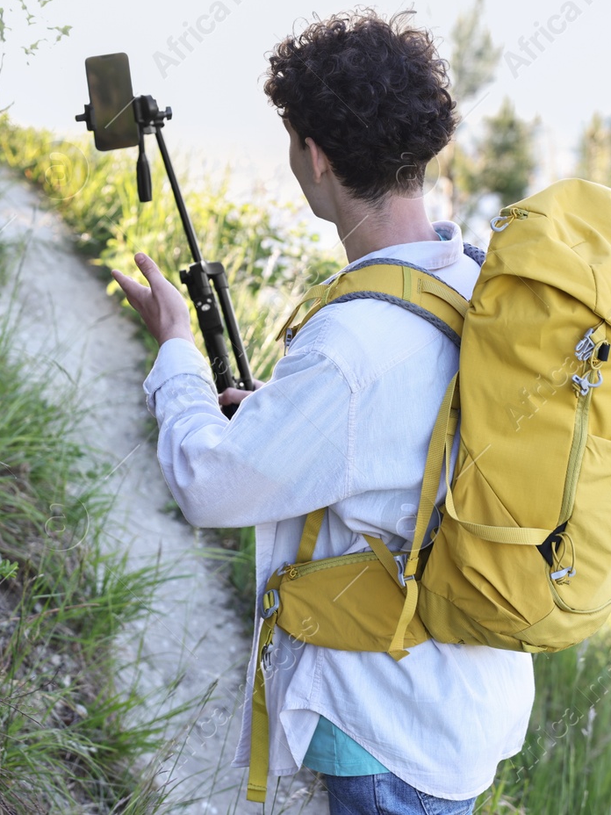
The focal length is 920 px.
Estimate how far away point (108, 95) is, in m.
2.035
